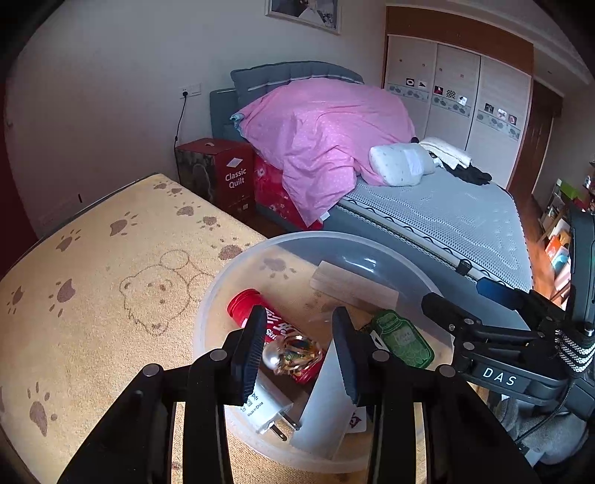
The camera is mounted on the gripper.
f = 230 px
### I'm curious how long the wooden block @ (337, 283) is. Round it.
9 cm

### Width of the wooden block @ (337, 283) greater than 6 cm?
no

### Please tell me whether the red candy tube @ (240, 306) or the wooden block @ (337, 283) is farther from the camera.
the wooden block

